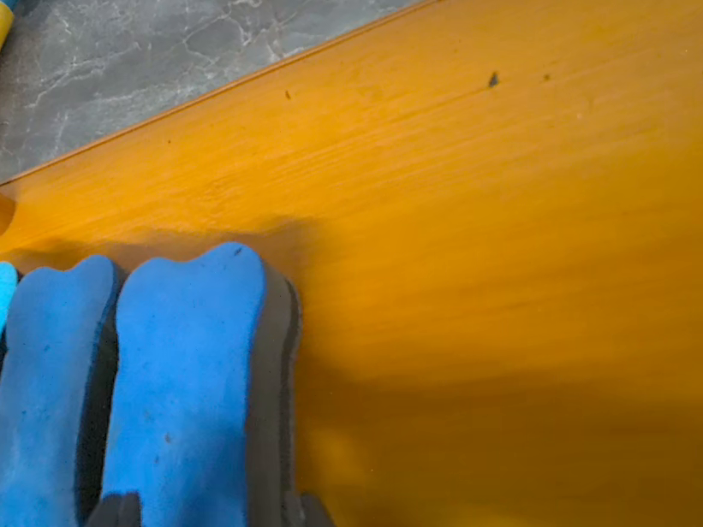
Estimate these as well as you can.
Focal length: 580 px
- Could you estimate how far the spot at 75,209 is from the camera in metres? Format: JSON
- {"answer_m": 0.175}
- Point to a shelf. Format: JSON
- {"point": [623, 236]}
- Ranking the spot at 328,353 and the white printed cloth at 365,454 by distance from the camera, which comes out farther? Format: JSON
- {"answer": null}
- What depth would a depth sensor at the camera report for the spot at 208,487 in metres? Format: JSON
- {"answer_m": 0.101}
